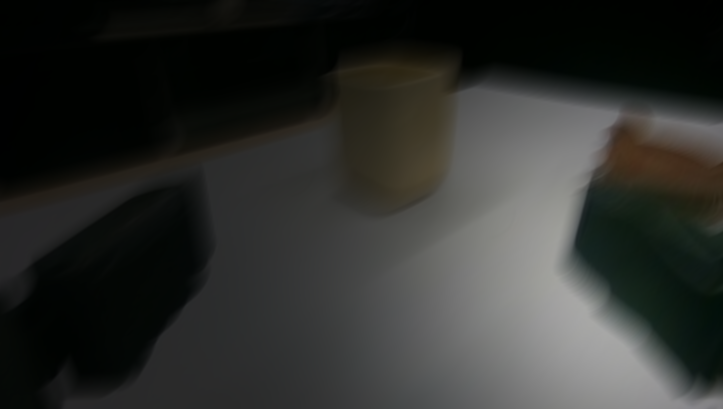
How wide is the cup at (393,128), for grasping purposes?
3.8 inches

